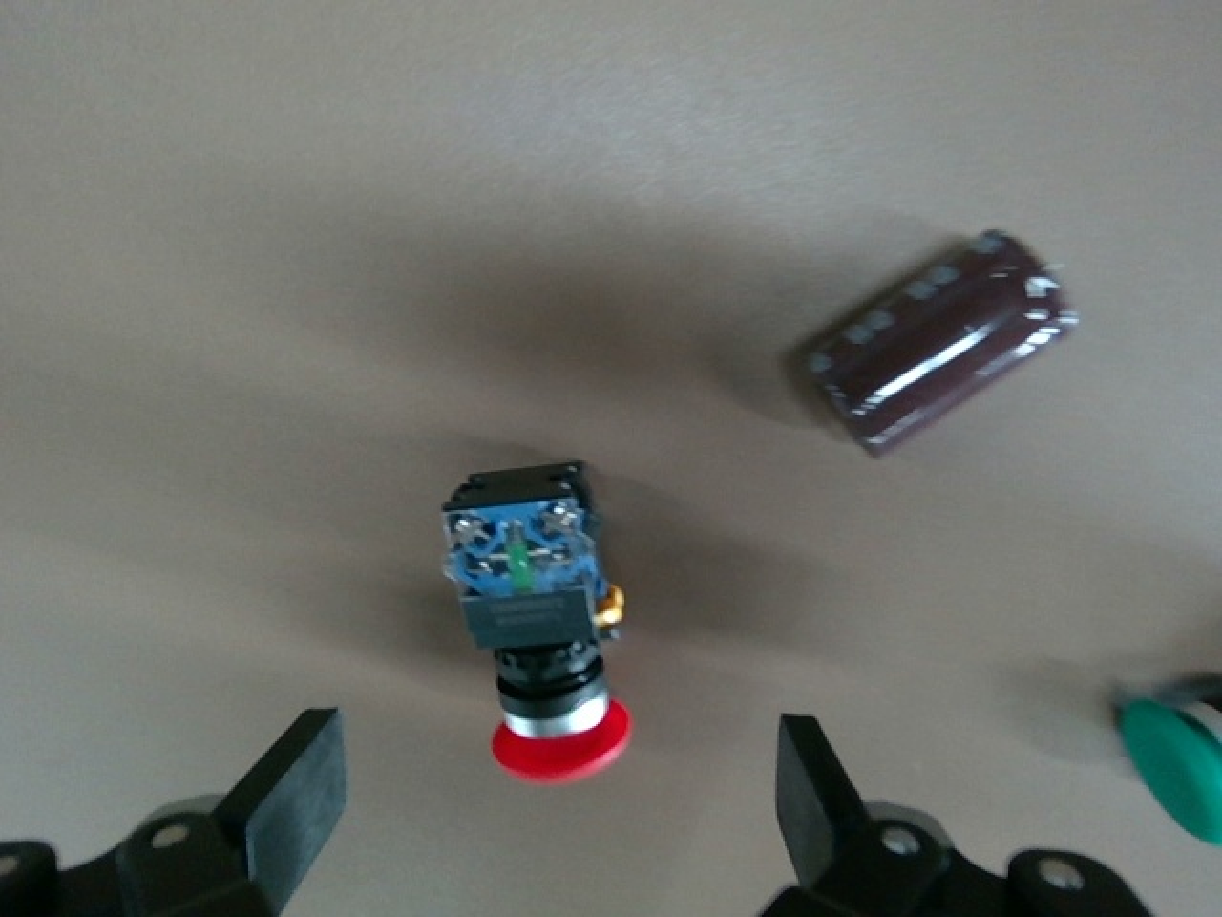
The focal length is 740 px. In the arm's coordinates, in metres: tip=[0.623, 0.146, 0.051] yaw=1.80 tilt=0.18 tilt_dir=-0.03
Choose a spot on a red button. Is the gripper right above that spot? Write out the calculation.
Red button: at (533, 610)
Going straight down, the gripper lands at: (577, 661)
Offset right in the picture ≈ -0.010 m
Offset up in the picture ≈ 0.017 m
Picture right, in the arm's axes = (cos(yaw), sin(yaw)) = (cos(1.80), sin(1.80)) = (-0.227, 0.974)
Picture up, in the arm's axes = (-sin(yaw), cos(yaw)) = (-0.974, -0.227)
Move = offset right × picture right + offset up × picture up = -0.010 × (-0.227, 0.974) + 0.017 × (-0.974, -0.227) = (-0.014, -0.014) m
New position = tip + move = (0.623, 0.146) + (-0.014, -0.014) = (0.609, 0.132) m
Distance to move = √((-0.014)² + (-0.014)²) = 0.01980 m
Lined up (within 0.02 m)? 0.01980 < 0.02, so yes
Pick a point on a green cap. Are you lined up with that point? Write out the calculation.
Green cap: at (1175, 761)
Going straight down, the gripper lands at: (577, 661)
Offset right in the picture ≈ 0.160 m
Offset up in the picture ≈ -0.031 m
Picture right, in the arm's axes = (cos(yaw), sin(yaw)) = (cos(1.80), sin(1.80)) = (-0.227, 0.974)
Picture up, in the arm's axes = (-sin(yaw), cos(yaw)) = (-0.974, -0.227)
Move = offset right × picture right + offset up × picture up = 0.160 × (-0.227, 0.974) + (-0.031) × (-0.974, -0.227) = (-0.006, 0.163) m
New position = tip + move = (0.623, 0.146) + (-0.006, 0.163) = (0.617, 0.309) m
Distance to move = √((-0.006)² + 0.163²) = 0.163 m
Lined up (within 0.02 m)? 0.163 ≥ 0.02, so no
